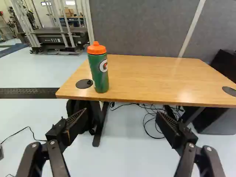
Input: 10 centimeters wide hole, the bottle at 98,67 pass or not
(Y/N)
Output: Y
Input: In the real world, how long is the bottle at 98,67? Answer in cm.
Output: 20.6 centimeters
